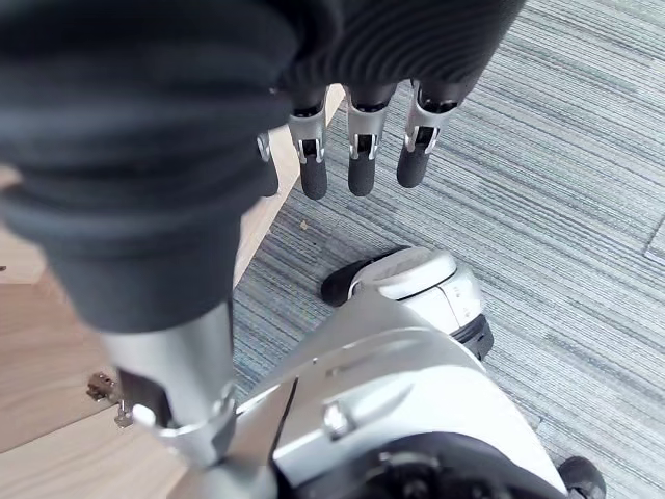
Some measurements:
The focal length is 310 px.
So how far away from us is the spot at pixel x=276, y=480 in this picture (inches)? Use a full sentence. The depth of the spot at pixel x=276, y=480 is 3.7 in.
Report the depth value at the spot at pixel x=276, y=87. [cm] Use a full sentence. The spot at pixel x=276, y=87 sits 4.8 cm from the camera.
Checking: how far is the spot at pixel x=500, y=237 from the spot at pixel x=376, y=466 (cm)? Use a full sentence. The distance of the spot at pixel x=500, y=237 from the spot at pixel x=376, y=466 is about 55.1 cm.
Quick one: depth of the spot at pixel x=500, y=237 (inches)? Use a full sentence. In this image, the depth of the spot at pixel x=500, y=237 is roughly 21.6 in.
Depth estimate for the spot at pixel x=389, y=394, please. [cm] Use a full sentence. The camera is separated from the spot at pixel x=389, y=394 by 11.1 cm.
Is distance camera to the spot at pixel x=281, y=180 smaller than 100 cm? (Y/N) Y.
